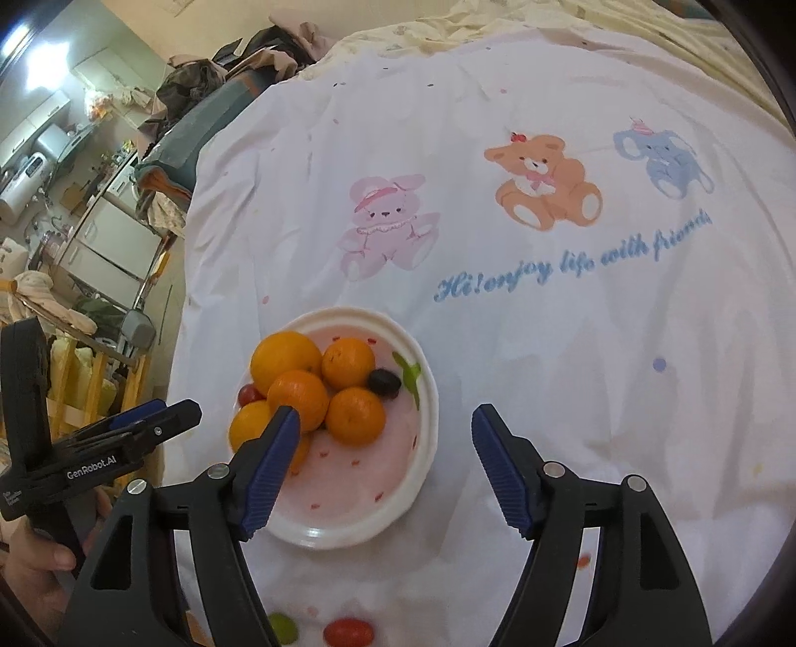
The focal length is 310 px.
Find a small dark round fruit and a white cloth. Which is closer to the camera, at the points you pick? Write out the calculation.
Small dark round fruit: pixel (382, 380), depth: about 21.9 cm
White cloth: pixel (628, 347), depth: about 16.0 cm
Depths: 16.0 < 21.9
Closer: white cloth
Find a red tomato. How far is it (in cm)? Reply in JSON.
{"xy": [247, 394], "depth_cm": 24.5}
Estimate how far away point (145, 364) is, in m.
1.115
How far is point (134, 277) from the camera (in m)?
1.809
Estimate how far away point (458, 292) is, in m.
0.233
